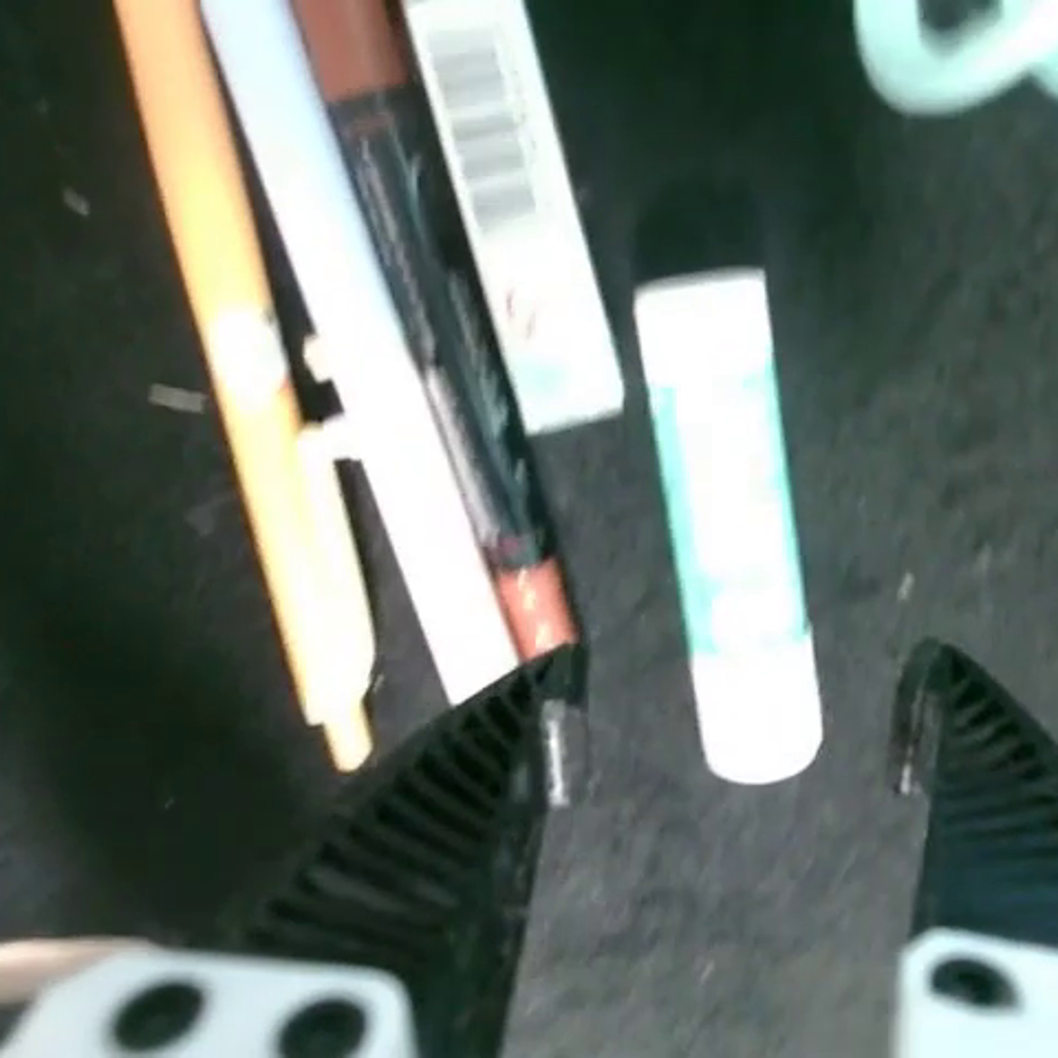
**i need the depth for the white pen @ (355,375)
a: 31 cm b: 16 cm c: 8 cm**
b

**The white-and-teal tube @ (730,508) less wide than 3.6 cm?
a: Yes b: No**
a

**how long is the thing, the white-and-teal tube @ (730,508)
a: 9 cm b: 5 cm c: 3 cm**
a

